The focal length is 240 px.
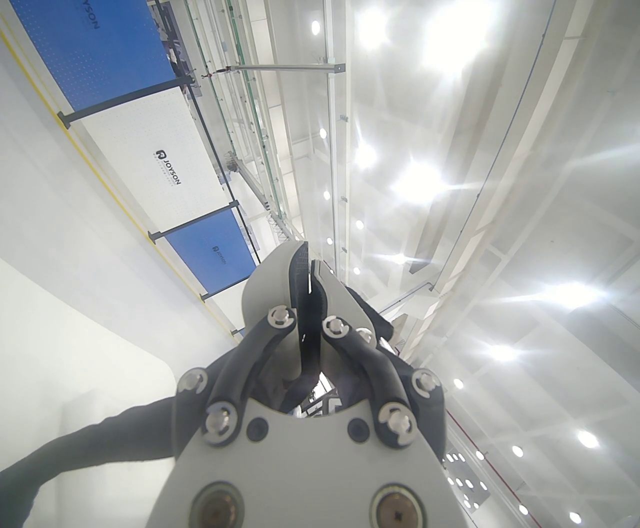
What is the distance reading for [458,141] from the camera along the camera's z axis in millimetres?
3325

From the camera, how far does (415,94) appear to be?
336.0 cm

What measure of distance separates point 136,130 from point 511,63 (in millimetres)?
4107

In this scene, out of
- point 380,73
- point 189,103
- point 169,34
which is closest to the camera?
point 189,103

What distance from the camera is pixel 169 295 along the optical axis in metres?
3.011

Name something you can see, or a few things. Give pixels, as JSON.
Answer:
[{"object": "strap", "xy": [75, 451]}]

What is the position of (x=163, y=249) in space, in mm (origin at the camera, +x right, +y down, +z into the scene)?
(-2108, -198, 3343)

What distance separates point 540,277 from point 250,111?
7.081 m

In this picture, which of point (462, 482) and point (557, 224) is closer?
point (557, 224)

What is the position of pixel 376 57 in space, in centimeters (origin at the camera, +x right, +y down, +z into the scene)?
(98.7, -313.5, 348.1)

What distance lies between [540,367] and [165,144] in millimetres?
6571

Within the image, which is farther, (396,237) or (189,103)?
(396,237)

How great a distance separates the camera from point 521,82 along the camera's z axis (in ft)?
7.731

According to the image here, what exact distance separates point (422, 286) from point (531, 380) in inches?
101.41

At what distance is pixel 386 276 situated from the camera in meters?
6.020

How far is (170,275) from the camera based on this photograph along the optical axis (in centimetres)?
331.8

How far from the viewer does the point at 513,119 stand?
8.449 feet

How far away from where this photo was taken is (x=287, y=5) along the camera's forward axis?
3.857 metres
